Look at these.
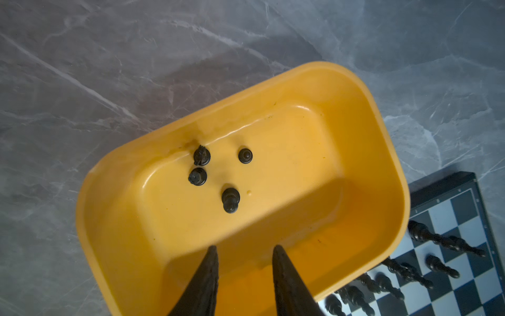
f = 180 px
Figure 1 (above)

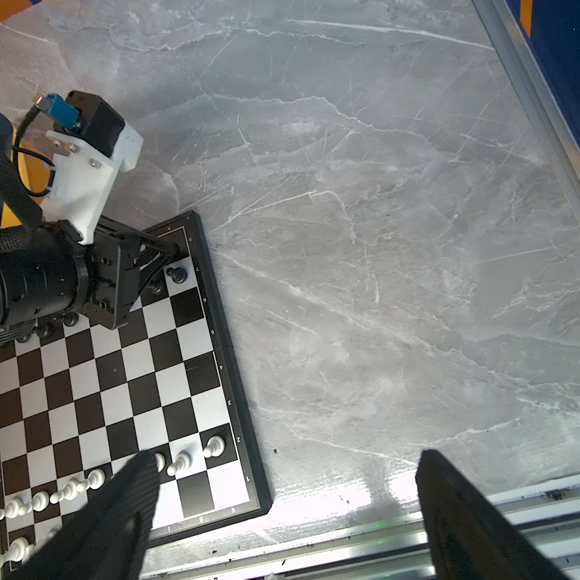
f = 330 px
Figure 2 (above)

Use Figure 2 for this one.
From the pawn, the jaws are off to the right as seen in the photo.
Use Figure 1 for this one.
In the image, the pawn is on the right.
